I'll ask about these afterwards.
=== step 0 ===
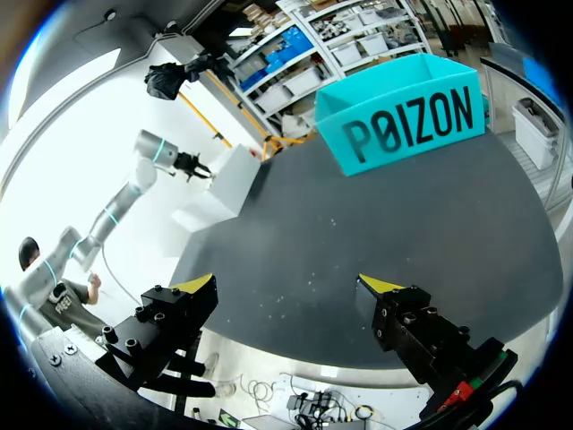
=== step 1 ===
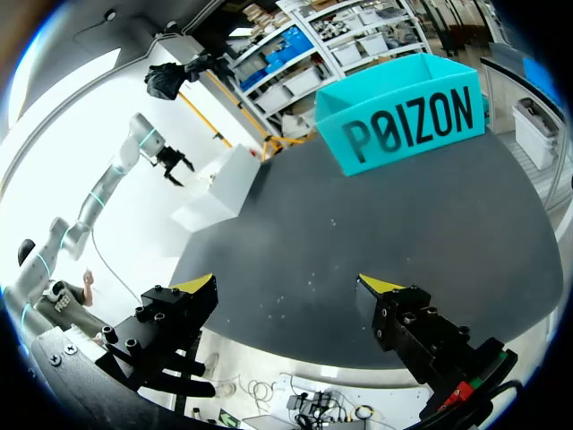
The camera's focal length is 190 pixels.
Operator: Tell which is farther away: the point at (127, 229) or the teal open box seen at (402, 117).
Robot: The point at (127, 229)
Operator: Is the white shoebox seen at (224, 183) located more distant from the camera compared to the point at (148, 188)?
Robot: No
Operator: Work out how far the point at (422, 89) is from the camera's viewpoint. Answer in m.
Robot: ~0.23 meters
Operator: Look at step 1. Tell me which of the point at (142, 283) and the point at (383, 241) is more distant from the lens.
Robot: The point at (142, 283)
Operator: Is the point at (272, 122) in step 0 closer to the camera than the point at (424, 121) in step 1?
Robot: No
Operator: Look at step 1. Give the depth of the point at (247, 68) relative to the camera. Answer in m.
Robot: ~2.17 meters
